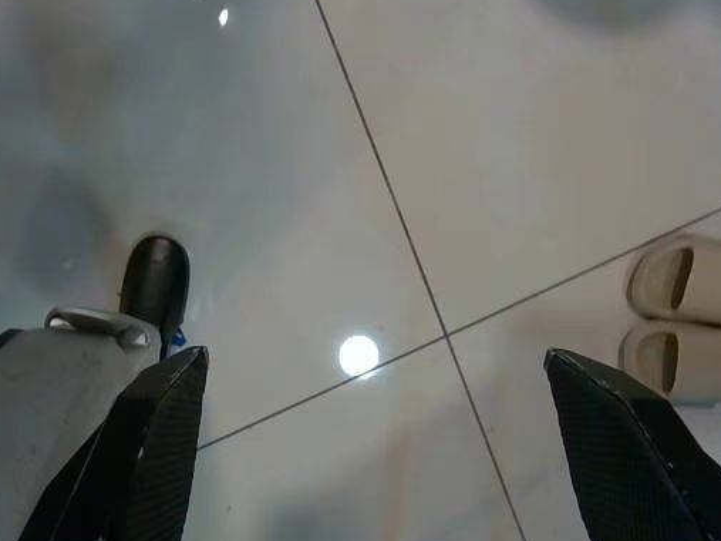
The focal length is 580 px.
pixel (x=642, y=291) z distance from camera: 33 inches
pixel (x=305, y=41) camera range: 29 inches
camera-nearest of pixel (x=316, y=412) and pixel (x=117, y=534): Pixel (x=117, y=534)
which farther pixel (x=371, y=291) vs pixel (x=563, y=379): Pixel (x=371, y=291)
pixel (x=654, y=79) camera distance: 36 inches
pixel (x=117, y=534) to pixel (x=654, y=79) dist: 40 inches
